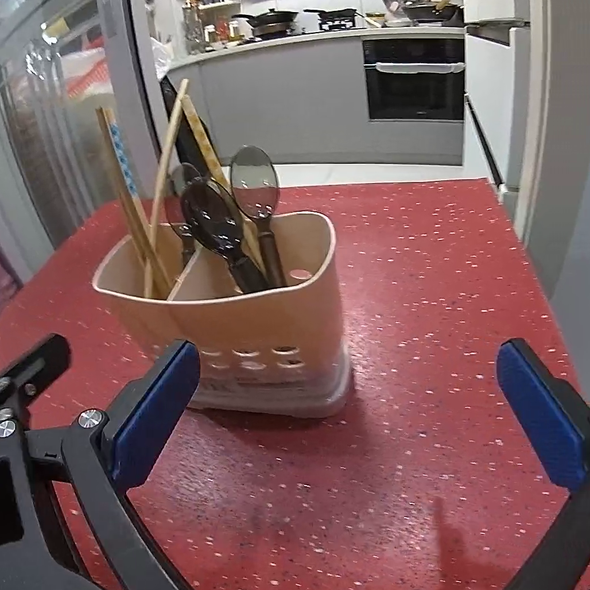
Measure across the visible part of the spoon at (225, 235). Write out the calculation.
True size ≈ 2.8 cm
Edge pixels: (203, 246), (243, 228)
Size in the image = √((243 − 203)² + (246 − 228)²) = 44 px
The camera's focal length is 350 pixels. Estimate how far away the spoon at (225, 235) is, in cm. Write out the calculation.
Distance from the camera = focal length × true size / size in the image = 350 × 2.8 / 44 = 22.3 cm
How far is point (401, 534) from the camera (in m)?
0.159
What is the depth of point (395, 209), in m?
0.478
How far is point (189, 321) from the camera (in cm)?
17.8
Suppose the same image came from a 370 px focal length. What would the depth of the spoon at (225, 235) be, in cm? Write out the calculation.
Distance from the camera = focal length × true size / size in the image = 370 × 2.8 / 44 = 23.5 cm
